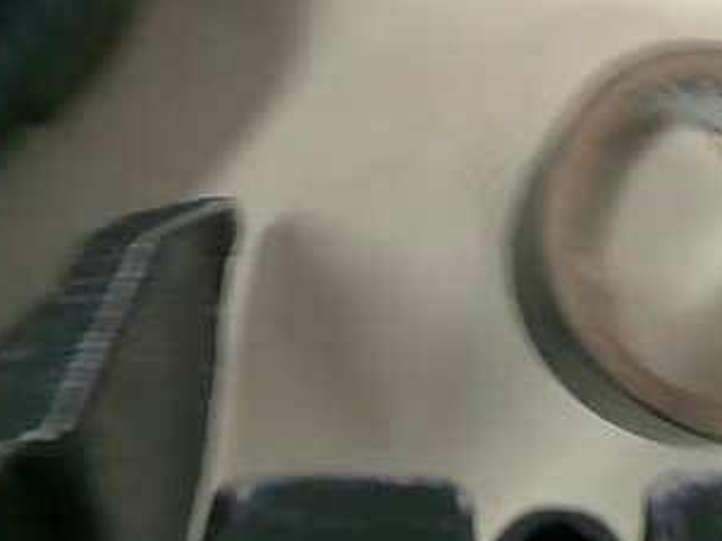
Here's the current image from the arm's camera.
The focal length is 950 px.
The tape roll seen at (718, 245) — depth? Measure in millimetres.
117 millimetres.
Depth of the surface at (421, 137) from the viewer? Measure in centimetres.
12.1 centimetres.
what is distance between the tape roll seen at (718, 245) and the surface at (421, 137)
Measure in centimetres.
4.0 centimetres.
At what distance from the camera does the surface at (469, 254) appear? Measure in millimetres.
119 millimetres.
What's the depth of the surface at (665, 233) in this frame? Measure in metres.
0.116 metres.
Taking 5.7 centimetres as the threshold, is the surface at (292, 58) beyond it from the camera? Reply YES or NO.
YES.
